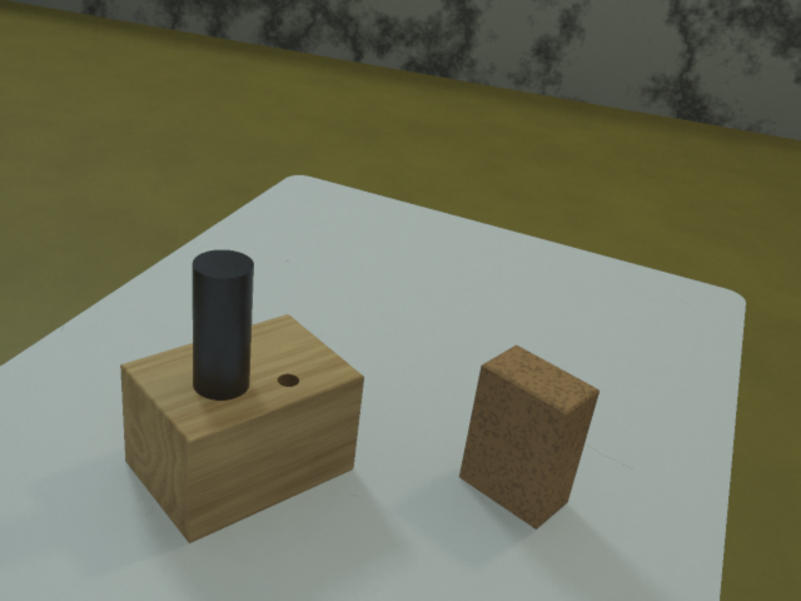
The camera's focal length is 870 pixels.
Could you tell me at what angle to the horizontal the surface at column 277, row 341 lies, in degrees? 0°.
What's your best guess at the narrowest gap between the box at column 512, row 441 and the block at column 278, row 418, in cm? 4 cm.
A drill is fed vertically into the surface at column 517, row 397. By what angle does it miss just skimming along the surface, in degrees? 0°.
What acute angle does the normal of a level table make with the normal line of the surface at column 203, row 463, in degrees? 90°.
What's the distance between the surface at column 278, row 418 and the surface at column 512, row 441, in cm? 8 cm.
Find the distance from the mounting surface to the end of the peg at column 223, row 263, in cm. 4 cm.
